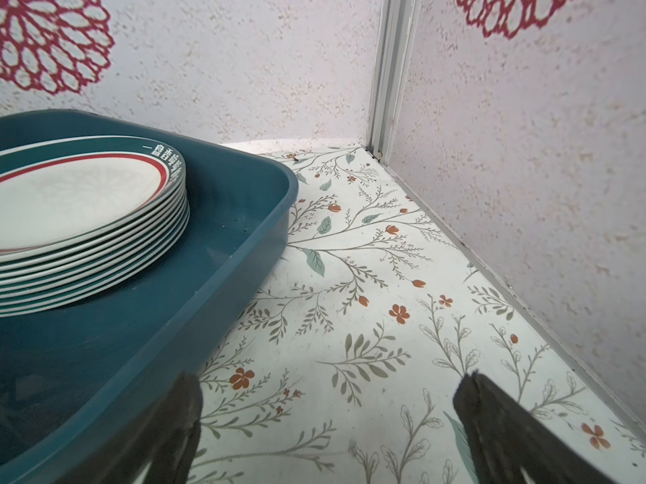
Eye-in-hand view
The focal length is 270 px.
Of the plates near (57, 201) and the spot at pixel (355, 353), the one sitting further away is the plates near (57, 201).
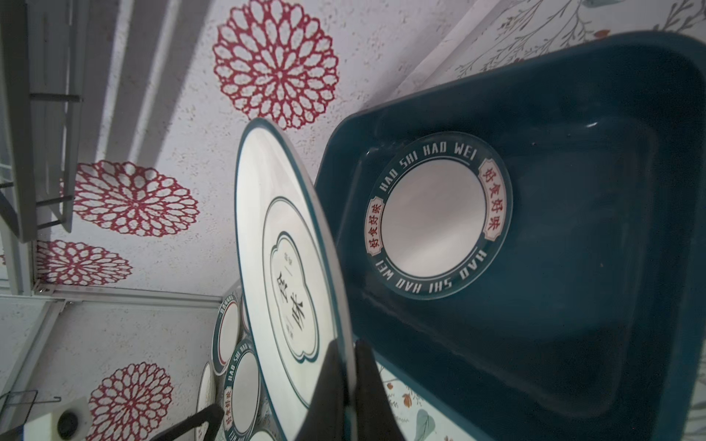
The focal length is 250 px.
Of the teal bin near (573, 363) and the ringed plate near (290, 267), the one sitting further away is the teal bin.
